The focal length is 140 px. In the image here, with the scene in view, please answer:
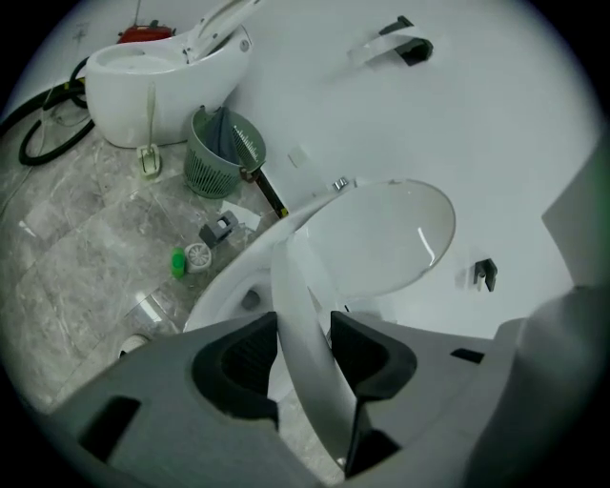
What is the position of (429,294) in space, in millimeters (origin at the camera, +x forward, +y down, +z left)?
(734, 339, -808)

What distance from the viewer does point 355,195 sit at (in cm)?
34.6

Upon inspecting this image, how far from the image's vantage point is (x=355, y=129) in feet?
1.68

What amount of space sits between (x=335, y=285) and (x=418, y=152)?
2.097ft

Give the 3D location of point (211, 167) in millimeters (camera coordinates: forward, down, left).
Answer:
(448, -285, 352)

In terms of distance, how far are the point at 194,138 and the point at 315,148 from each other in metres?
0.53

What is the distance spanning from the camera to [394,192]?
1.034ft

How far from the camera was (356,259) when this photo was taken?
425mm

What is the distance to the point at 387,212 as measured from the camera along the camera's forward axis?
0.34 meters

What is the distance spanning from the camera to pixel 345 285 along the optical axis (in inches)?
18.60

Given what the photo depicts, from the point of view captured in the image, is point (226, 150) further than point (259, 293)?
Yes

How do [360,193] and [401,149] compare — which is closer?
[360,193]

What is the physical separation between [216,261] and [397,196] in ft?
2.46

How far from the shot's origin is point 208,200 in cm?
64.7

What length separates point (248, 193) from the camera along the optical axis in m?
0.85

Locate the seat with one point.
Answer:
(306,314)

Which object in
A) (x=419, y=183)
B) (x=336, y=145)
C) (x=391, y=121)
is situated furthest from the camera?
(x=336, y=145)

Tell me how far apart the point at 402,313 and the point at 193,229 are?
1433 mm
